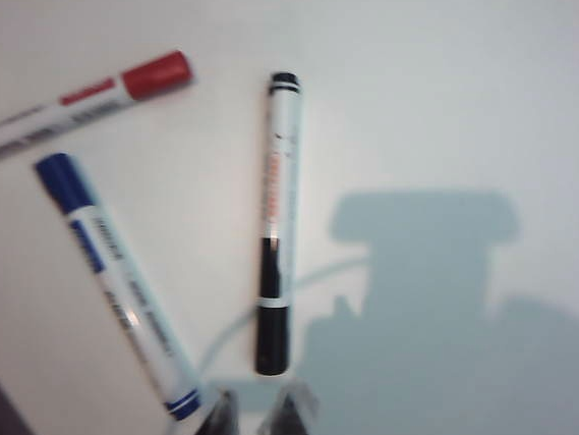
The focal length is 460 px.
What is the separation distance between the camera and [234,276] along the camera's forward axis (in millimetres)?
233

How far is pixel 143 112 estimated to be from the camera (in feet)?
0.788

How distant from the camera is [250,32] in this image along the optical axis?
23.8 centimetres

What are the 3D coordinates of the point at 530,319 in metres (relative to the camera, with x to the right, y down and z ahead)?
(0.116, 0.049, 0.221)

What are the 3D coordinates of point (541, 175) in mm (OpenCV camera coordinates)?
(123, -20, 223)

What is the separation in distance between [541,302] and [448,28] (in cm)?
14.2

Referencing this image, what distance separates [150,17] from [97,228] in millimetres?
112

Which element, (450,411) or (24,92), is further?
(24,92)

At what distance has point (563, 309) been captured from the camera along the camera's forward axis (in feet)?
0.720

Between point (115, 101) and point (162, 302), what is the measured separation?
0.102 metres

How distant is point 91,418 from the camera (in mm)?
235

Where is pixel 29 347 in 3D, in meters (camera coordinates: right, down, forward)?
(-0.131, 0.066, 0.238)

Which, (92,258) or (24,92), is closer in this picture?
(92,258)

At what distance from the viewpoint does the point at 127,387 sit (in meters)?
0.234

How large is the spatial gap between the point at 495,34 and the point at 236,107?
134 millimetres

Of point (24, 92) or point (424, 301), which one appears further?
point (24, 92)

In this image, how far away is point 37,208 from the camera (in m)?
0.242

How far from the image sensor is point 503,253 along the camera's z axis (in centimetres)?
22.3

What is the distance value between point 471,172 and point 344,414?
0.133 meters

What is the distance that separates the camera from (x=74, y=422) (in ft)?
0.771

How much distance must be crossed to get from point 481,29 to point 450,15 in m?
0.017
